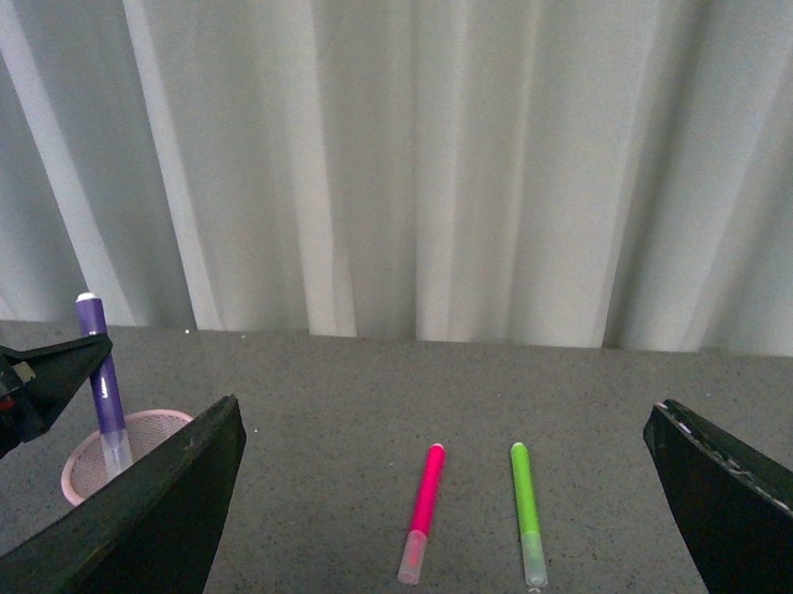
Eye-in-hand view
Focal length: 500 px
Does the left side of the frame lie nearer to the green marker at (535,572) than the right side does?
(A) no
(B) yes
(A)
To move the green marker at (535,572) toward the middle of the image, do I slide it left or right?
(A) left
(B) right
(A)
